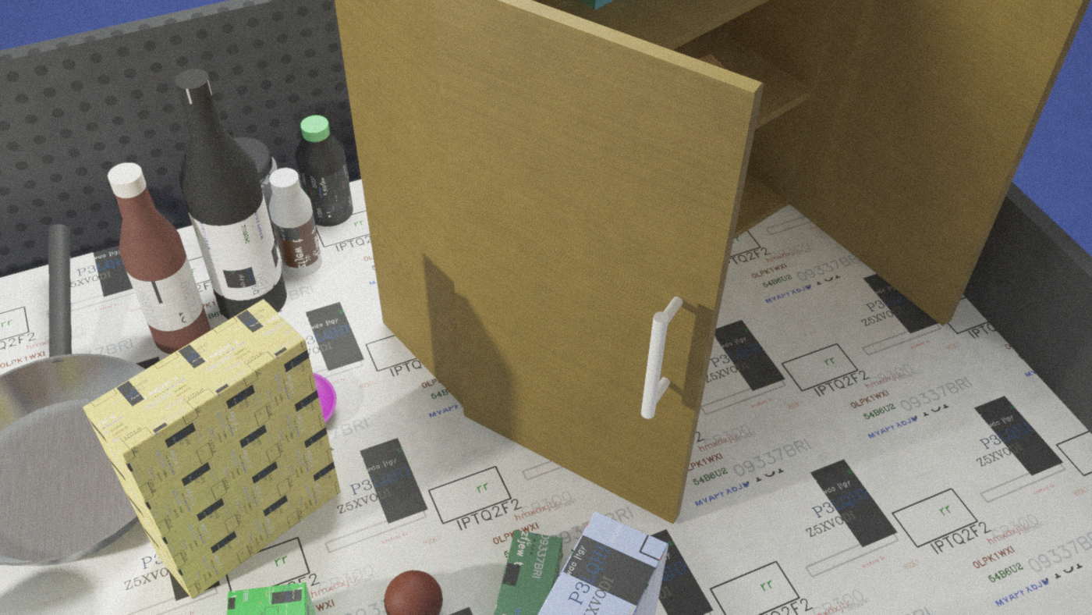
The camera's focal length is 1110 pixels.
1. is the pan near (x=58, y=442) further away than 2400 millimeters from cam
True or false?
False
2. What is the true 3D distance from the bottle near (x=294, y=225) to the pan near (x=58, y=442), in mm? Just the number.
324
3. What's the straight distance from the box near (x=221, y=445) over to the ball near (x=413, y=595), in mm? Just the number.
208
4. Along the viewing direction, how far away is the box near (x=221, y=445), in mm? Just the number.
905
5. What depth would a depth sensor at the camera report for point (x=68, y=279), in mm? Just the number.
1184
